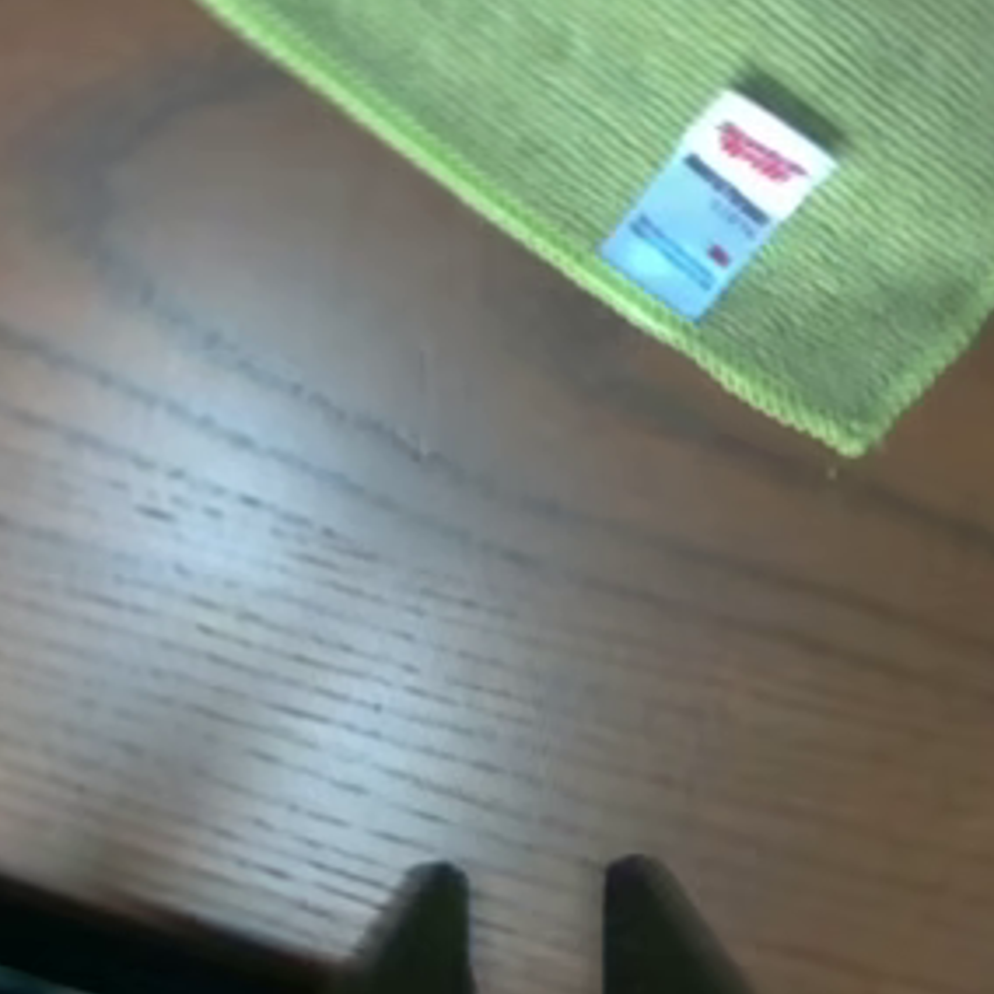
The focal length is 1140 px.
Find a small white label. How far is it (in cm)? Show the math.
Pixel: (747, 169)
Edges: (640, 285), (784, 123)
Span in pixels = √((784 - 640)² + (285 - 123)²) = 217 px
Actual span ≈ 3.5 cm
Depth = focal length · actual span / span in pixels = 1140 · 3.5 / 217 = 18.4 cm
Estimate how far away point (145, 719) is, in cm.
24.4
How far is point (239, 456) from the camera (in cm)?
22.3
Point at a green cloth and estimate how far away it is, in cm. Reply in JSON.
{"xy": [964, 36], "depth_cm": 18.1}
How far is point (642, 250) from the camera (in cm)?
19.5
